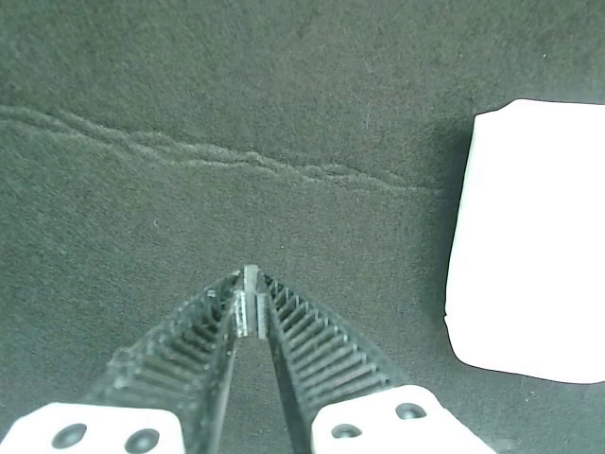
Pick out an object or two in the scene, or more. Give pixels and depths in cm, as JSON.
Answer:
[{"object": "bare table", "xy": [190, 95], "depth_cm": 19.5}]

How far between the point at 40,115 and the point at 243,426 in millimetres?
209

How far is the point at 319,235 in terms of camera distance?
0.742 ft

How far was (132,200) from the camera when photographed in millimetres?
213

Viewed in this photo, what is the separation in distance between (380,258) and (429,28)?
0.376 ft

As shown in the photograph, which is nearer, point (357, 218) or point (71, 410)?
point (71, 410)

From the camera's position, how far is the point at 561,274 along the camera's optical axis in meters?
0.23

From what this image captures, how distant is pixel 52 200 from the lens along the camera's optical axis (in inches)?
8.32

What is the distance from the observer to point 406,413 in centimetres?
8.0

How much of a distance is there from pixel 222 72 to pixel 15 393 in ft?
0.73

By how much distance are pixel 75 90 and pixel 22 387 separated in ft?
0.58

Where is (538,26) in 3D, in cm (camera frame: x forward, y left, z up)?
(19.4, -11.1, 8.7)

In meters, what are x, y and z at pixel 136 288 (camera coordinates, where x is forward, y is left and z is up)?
(0.232, 0.084, -0.036)

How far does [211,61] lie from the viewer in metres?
0.19

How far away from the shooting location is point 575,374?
0.24m

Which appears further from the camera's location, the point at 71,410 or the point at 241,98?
the point at 241,98

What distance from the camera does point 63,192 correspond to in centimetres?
21.0

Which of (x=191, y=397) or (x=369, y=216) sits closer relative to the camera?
(x=191, y=397)
